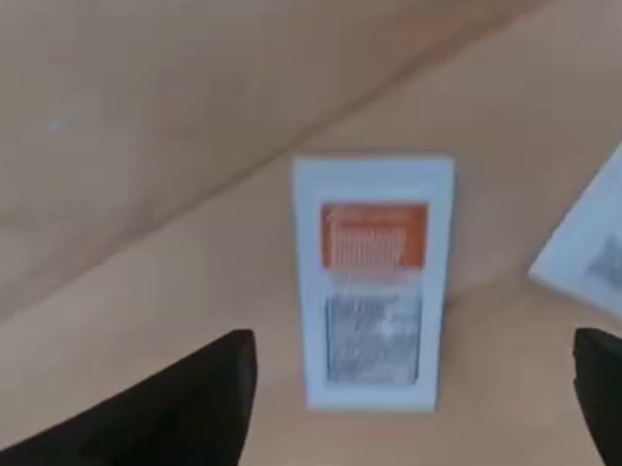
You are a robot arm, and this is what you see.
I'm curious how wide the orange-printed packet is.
Side to side, the width of the orange-printed packet is about 0.031m.
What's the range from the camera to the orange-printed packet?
The orange-printed packet lies at roughly 0.109m from the camera.
